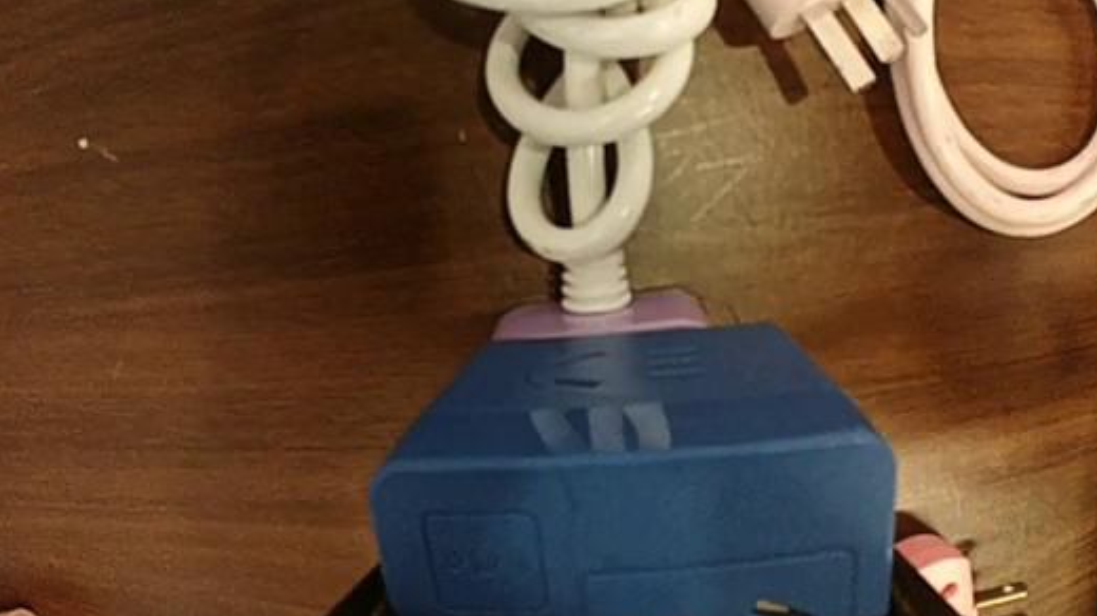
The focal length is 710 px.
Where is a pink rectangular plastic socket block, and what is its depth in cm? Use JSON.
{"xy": [657, 311], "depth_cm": 15.3}
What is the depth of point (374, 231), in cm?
15.3
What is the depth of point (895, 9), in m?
0.14
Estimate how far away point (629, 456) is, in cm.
7.1
